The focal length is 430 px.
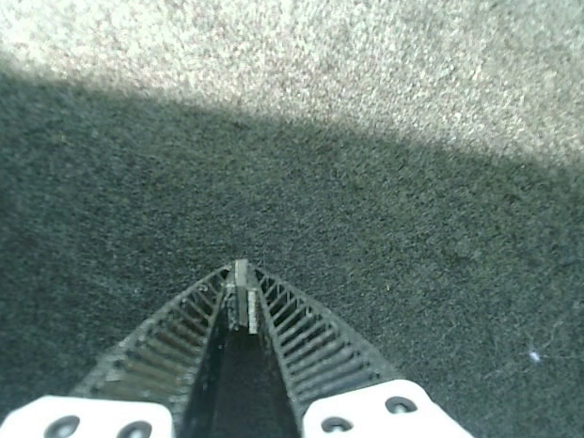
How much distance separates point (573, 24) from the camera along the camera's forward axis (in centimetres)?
12.9

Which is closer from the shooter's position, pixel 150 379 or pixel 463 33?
pixel 150 379

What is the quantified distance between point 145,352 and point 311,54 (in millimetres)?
91

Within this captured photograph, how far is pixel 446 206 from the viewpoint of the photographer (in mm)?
128

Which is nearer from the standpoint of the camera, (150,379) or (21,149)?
(150,379)

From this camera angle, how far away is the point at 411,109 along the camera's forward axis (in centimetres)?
12.7

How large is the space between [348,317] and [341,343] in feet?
0.109

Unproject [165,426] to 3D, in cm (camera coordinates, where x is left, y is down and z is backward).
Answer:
(2.0, 3.3, -6.9)

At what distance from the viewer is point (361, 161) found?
4.97 inches

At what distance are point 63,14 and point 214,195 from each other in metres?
0.067

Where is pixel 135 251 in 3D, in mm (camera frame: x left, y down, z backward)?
(45, 9, -123)

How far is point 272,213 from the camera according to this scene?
0.410 ft

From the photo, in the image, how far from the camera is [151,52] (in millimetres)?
122

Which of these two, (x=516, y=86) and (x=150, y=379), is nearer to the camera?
(x=150, y=379)

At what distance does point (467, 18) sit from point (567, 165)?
5.3cm

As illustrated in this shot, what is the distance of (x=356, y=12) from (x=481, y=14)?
1.46 inches

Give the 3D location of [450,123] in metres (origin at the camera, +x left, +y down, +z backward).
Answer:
(-0.047, -0.028, -0.127)

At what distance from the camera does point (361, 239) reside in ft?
0.417

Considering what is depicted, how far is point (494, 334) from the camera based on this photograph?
130 millimetres

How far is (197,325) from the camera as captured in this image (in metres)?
0.101

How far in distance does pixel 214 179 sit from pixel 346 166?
0.039 metres
